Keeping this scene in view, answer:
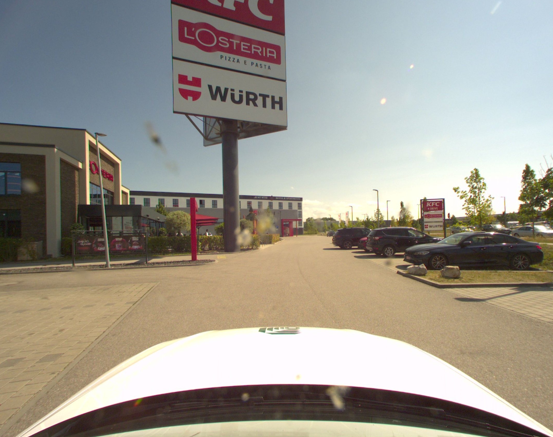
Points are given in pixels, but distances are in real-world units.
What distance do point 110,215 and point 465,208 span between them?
26.6 metres

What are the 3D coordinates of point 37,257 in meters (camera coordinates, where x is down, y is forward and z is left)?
(2.36, 15.17, 14.55)

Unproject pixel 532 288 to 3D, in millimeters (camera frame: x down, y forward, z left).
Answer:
(1780, 6355, -6555)

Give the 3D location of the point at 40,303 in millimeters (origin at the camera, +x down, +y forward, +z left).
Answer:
(1882, 5502, 5277)

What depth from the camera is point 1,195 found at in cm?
1545

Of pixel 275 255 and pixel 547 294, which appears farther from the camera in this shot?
pixel 275 255

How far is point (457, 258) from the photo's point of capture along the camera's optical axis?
945cm

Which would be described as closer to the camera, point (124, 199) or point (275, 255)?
point (275, 255)

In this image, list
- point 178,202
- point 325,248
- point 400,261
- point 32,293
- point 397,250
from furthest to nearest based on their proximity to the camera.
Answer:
point 178,202, point 325,248, point 397,250, point 400,261, point 32,293

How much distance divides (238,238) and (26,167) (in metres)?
13.8

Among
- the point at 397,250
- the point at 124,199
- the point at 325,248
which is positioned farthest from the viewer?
the point at 124,199

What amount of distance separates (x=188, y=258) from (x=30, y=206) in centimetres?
1069

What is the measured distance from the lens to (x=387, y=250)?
14.1 metres

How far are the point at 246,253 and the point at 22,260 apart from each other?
13.3m

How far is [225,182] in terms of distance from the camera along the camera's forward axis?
1894cm

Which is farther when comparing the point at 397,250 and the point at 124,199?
the point at 124,199

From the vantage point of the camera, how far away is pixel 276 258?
45.7ft

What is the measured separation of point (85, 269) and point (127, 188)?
74.0 ft

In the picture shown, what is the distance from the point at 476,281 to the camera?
6.99 metres

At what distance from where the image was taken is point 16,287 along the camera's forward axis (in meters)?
7.31

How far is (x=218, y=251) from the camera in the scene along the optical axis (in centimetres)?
1971

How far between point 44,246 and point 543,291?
23212mm

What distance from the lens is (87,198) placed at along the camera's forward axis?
65.0 feet
